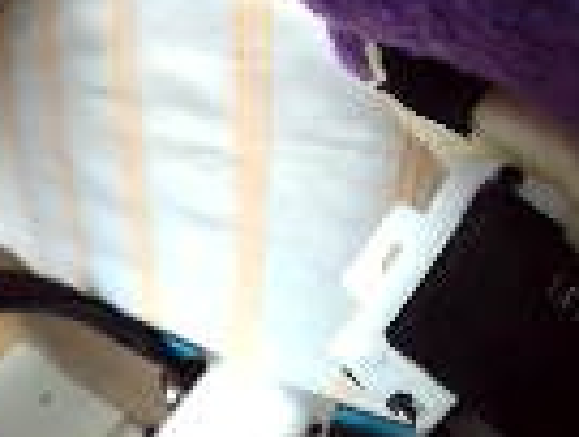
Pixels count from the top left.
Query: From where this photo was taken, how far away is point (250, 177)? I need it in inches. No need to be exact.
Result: 5 inches
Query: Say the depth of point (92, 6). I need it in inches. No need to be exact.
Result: 5 inches
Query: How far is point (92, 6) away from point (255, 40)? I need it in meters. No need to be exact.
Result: 0.09 meters
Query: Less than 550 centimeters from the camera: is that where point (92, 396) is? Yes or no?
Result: Yes
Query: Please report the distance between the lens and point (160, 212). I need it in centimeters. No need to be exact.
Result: 16 centimeters
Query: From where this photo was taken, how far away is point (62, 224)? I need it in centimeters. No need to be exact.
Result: 20 centimeters
